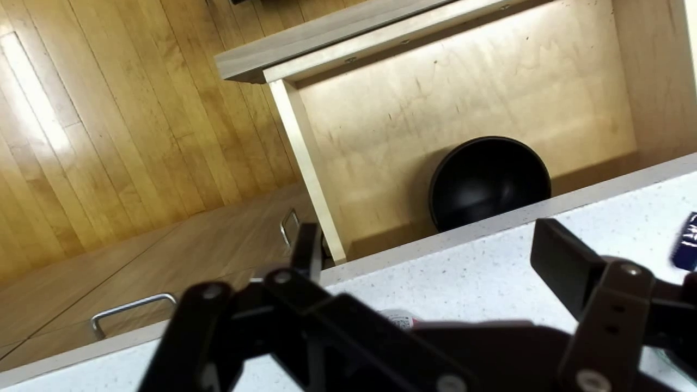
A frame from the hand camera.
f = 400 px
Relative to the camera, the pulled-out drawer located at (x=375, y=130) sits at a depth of forty-four centimetres.
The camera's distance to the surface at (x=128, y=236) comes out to one hundred twenty-two centimetres.
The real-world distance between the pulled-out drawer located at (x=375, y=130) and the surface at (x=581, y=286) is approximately thirty-three centimetres.
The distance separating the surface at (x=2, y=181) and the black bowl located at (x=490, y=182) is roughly one hundred forty-three centimetres.
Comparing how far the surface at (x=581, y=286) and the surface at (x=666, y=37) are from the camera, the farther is the surface at (x=666, y=37).
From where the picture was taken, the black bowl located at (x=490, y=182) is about forty-two centimetres away.
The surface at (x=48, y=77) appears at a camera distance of one hundred thirteen centimetres.
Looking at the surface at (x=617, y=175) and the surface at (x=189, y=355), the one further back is the surface at (x=617, y=175).
